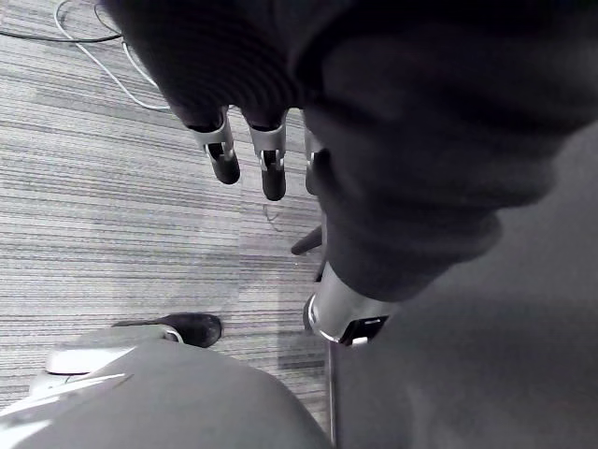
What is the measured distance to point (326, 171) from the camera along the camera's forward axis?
3.03 inches

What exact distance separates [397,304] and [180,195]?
21.93 inches

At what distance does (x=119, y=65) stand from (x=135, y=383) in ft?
2.155

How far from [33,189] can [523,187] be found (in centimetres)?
68.2

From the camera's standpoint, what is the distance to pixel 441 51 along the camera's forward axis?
48mm

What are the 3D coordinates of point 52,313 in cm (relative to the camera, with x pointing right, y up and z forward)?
(-42.3, -13.3, 47.1)

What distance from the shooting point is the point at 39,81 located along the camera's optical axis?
521 mm

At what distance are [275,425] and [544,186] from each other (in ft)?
0.436

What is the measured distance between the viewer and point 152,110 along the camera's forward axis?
1.888 ft

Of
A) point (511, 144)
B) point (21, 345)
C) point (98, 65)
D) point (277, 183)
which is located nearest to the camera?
point (511, 144)

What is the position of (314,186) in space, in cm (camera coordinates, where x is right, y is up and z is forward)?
(0.3, 1.5, 8.7)

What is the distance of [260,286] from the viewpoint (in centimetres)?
58.7

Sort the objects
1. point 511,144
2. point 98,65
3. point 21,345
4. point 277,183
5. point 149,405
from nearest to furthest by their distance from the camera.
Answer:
point 511,144 < point 149,405 < point 277,183 < point 21,345 < point 98,65

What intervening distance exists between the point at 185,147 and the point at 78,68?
9.48 inches

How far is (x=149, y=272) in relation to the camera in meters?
0.527

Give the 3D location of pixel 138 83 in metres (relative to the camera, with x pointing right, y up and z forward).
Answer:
(-0.340, 0.305, 0.575)

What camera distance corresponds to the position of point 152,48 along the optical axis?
0.068 meters

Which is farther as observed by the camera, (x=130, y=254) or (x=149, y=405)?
(x=130, y=254)

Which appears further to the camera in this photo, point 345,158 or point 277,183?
point 277,183

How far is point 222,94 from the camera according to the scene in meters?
0.085

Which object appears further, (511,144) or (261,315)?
(261,315)

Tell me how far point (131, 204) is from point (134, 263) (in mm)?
111

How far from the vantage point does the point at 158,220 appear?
1.786ft
